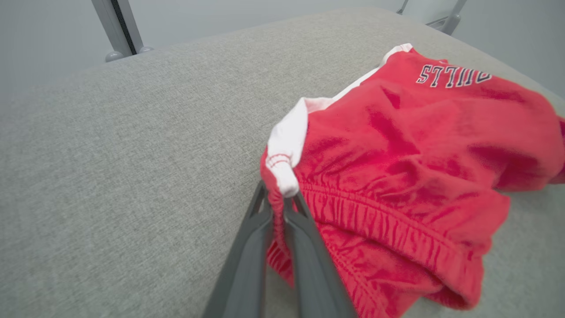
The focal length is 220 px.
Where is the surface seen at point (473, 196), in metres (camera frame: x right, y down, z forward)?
(0.102, 0.014, 0.112)

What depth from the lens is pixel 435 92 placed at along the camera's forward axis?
19.3 centimetres

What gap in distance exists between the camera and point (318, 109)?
15.9 centimetres

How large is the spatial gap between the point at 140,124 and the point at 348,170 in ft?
0.504

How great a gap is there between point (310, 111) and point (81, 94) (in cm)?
19.6

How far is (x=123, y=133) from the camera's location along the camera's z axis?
15.4 cm

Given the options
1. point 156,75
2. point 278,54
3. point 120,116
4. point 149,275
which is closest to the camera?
point 149,275

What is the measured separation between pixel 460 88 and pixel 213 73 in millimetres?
227

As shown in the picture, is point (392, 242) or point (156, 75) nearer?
point (392, 242)

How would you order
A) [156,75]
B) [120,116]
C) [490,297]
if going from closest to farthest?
1. [490,297]
2. [120,116]
3. [156,75]

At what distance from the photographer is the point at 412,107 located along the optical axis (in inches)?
6.59

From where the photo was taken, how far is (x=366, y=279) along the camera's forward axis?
10.7cm

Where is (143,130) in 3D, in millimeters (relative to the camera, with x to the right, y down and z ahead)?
(-102, -28, 157)

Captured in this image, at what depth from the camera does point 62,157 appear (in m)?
0.136

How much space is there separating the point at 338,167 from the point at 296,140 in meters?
0.029

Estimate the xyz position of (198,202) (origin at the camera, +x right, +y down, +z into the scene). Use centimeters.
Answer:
(-5.0, 2.0, 12.9)

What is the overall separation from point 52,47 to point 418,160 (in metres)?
0.620

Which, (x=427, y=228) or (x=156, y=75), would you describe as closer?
(x=427, y=228)

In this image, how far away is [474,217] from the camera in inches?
4.30

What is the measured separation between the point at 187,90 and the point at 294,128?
12.5 centimetres

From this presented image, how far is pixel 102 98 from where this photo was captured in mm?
177

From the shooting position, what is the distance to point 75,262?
4.01 inches
